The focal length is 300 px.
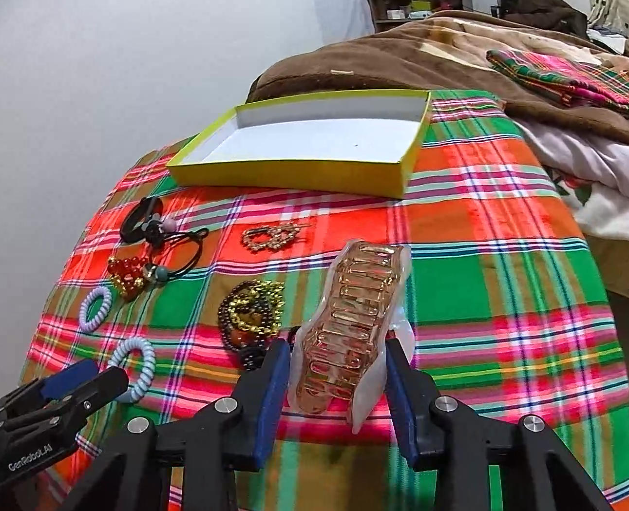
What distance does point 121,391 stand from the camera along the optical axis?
14.9 cm

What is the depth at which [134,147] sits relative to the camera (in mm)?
845

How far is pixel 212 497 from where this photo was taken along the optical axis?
43mm

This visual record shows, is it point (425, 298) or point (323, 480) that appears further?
point (425, 298)

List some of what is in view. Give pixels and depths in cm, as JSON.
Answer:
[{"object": "empty yellow box", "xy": [286, 175], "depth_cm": 24.9}, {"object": "brown blanket", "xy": [432, 63], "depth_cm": 48.0}, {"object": "plaid cloth", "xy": [505, 287], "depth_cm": 14.7}]

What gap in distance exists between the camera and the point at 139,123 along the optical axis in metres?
0.827

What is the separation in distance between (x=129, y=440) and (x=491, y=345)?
0.158 m

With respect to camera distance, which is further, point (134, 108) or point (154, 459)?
point (134, 108)

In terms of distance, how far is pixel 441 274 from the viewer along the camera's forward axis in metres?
0.165

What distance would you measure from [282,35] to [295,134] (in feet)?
4.211

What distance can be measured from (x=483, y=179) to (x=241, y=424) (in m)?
0.230

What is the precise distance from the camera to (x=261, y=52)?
44.67 inches

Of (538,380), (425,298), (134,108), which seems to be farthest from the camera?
(134,108)

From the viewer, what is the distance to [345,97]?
0.312 metres

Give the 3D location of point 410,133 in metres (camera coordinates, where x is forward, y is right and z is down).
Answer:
(0.276, 0.096, -0.126)

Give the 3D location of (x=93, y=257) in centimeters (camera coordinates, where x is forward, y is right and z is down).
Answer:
(30.6, -28.1, -0.2)

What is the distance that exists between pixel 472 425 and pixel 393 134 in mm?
281

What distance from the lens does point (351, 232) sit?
0.207m
